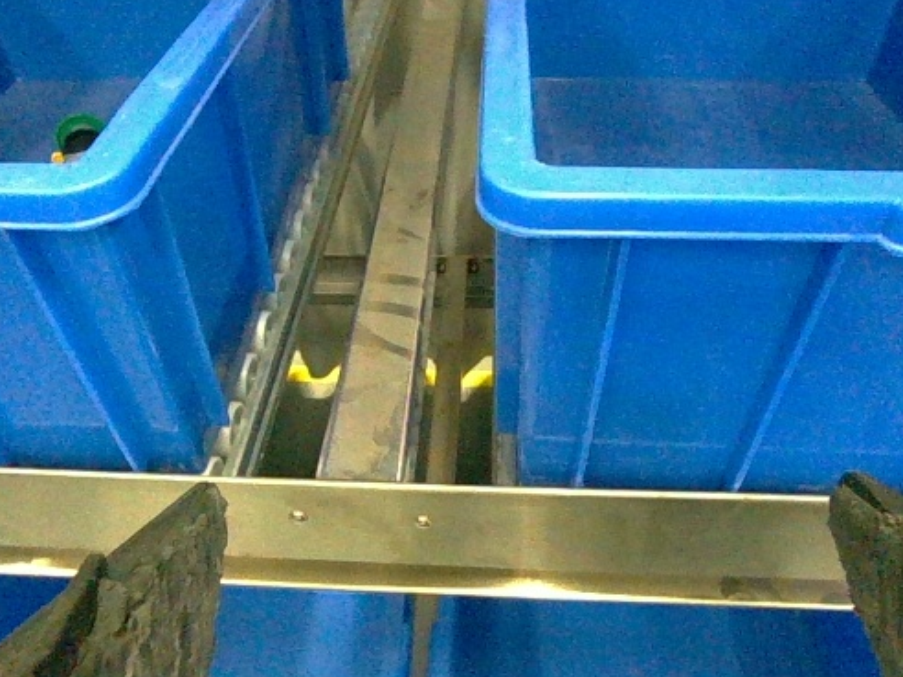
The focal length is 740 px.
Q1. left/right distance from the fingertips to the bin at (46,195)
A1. Estimate: 12.8cm left.

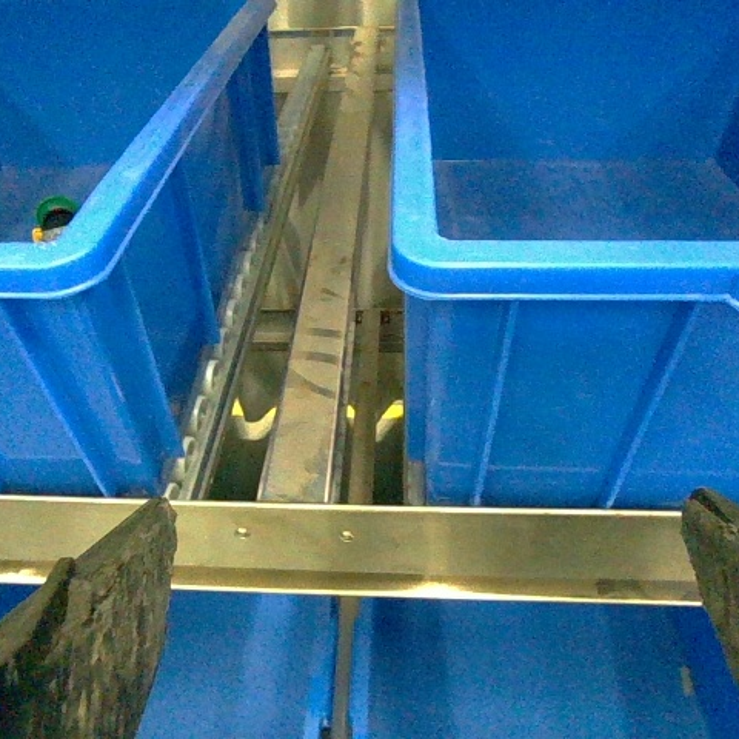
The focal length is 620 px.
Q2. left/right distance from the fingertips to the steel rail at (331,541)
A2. Estimate: 2.2cm left.

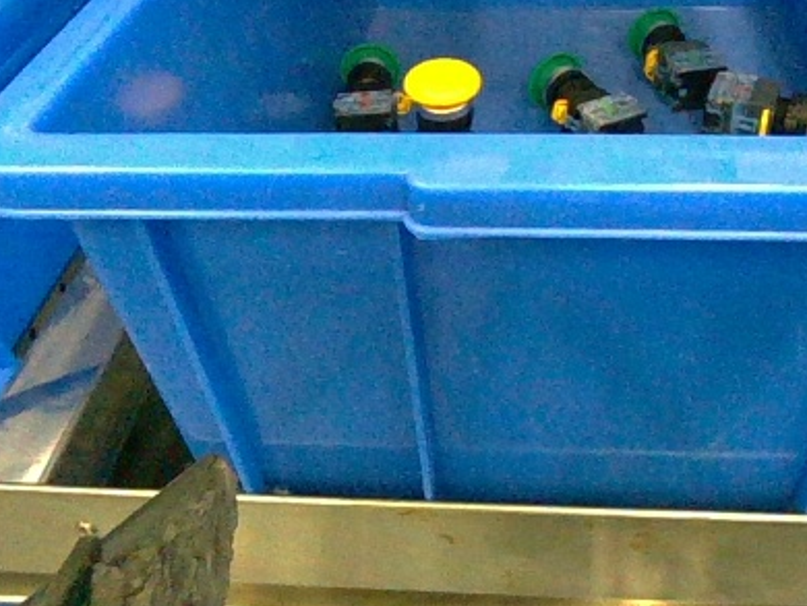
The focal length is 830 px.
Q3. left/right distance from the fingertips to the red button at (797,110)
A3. Estimate: 16.6cm right.

